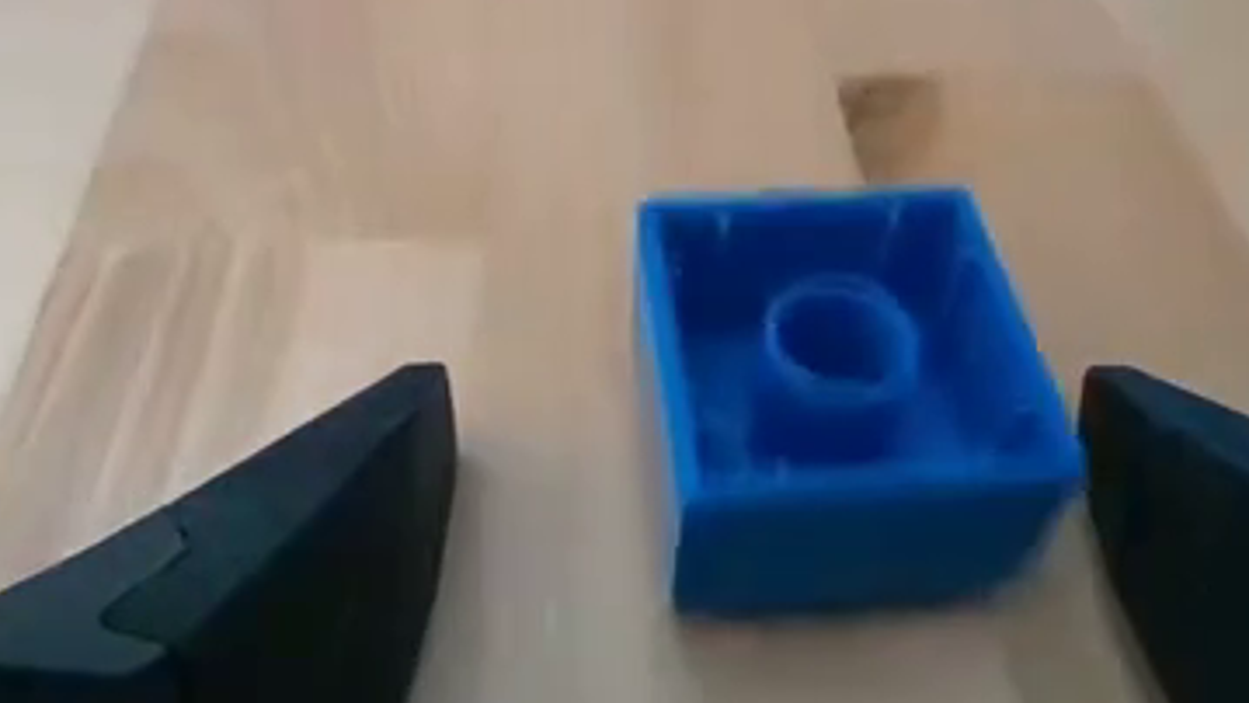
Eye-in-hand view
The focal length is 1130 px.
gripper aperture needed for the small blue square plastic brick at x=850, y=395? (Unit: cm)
3.3 cm
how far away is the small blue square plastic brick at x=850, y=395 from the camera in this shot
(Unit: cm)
9.3 cm
